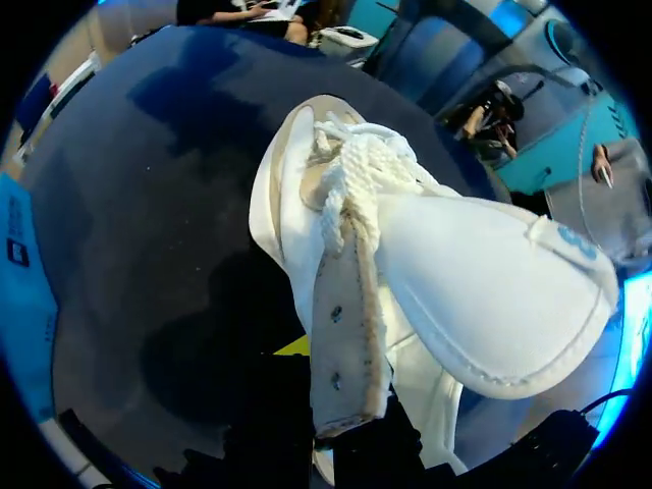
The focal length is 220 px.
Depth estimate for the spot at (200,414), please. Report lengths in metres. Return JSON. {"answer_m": 0.144}
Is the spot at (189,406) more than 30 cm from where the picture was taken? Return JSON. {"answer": false}
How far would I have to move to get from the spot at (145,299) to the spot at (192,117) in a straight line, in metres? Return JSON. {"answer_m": 0.238}
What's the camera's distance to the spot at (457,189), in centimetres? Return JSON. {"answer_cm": 29.4}
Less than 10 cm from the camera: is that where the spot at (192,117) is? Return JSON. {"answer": false}
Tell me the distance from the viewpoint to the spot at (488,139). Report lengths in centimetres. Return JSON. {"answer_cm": 122.7}
